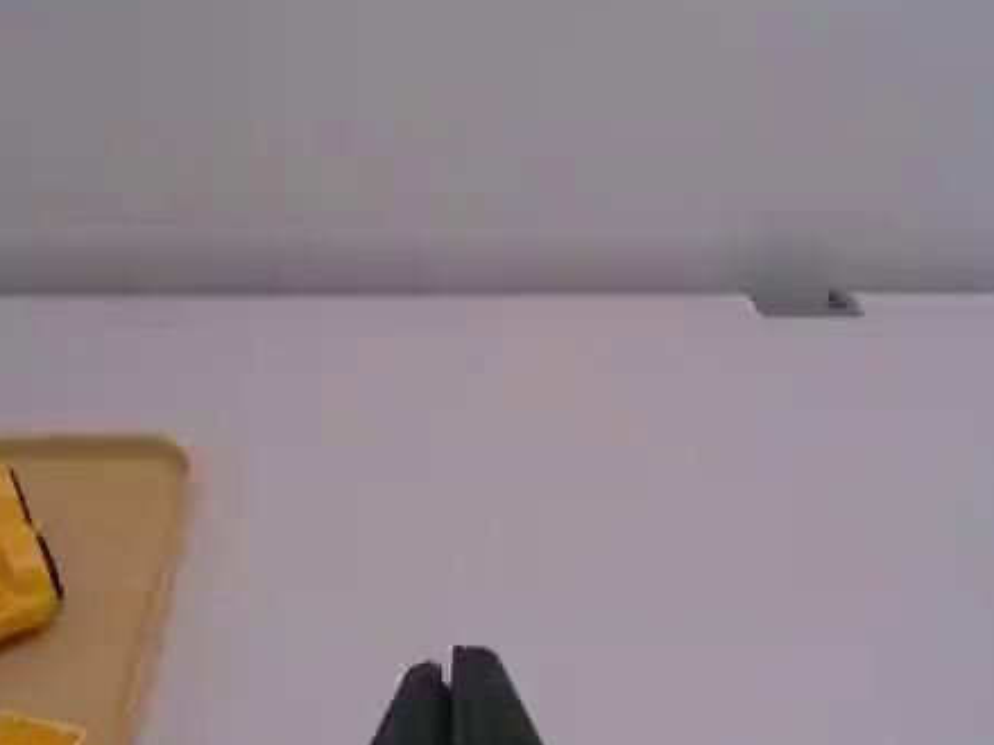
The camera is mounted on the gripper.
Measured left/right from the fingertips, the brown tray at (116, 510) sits 5.8 inches to the left.
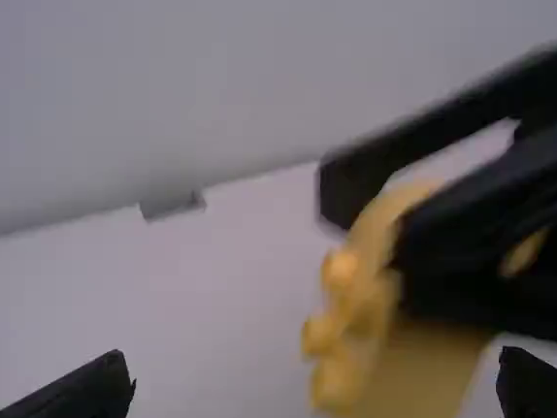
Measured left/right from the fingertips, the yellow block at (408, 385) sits 0.6 inches to the right.
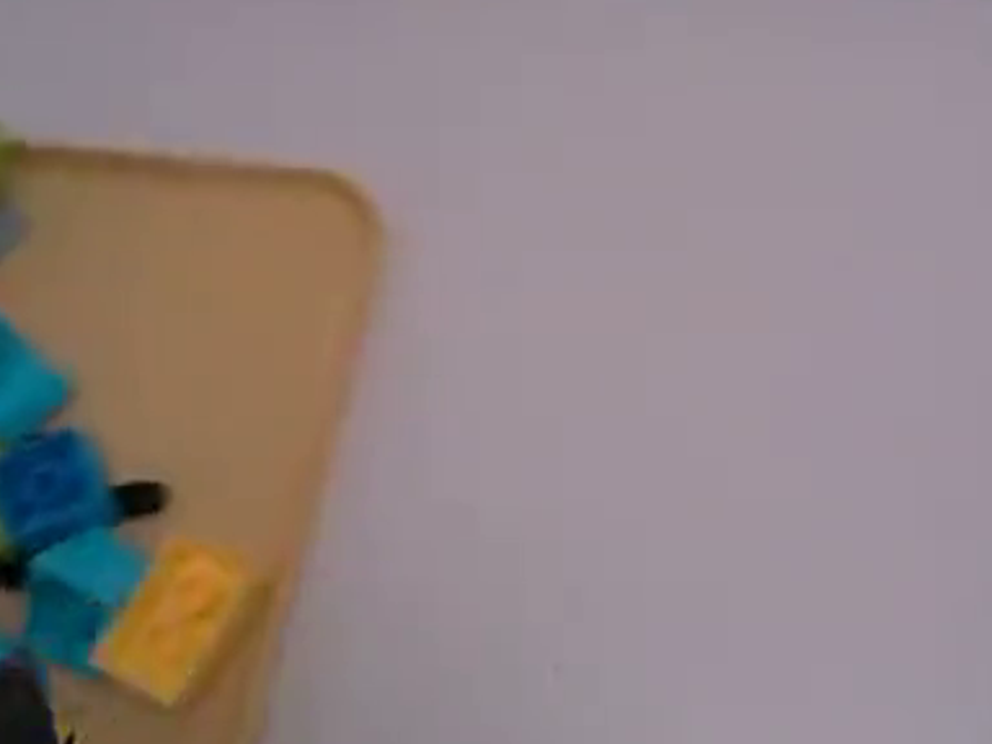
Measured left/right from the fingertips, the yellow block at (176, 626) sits 4.6 inches to the left.
